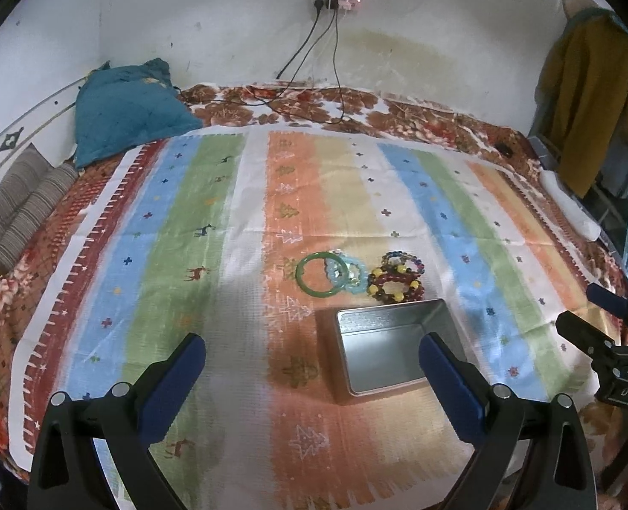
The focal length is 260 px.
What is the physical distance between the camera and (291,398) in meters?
0.254

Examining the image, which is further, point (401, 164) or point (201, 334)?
point (401, 164)

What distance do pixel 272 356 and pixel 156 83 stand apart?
90.3cm

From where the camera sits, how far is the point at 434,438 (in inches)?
8.97

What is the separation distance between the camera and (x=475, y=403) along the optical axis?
60mm

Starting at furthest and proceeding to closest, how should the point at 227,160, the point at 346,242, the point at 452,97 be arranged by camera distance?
the point at 452,97, the point at 227,160, the point at 346,242

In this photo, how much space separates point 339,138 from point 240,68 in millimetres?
551

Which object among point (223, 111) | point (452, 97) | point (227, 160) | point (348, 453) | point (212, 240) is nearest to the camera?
point (348, 453)

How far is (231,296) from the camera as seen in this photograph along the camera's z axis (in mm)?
333

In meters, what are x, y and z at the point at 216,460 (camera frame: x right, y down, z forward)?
(-0.099, 0.208, 0.191)

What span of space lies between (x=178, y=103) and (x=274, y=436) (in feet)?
2.855

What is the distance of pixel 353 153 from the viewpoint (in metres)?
0.651

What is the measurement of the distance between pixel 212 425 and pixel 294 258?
257mm

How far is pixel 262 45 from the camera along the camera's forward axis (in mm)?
753

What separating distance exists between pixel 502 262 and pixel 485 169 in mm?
508

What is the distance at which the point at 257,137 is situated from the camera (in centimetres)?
64.6

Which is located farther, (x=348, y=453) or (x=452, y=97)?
(x=452, y=97)

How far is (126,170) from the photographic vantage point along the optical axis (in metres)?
0.506

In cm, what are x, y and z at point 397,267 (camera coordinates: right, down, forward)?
(13.5, 2.0, 40.9)

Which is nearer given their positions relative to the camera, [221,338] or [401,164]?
[221,338]

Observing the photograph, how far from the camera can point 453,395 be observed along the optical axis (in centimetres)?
7.3

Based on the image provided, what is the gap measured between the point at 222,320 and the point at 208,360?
2.22 inches

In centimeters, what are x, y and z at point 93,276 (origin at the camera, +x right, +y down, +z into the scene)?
(-36.0, 3.1, 31.5)
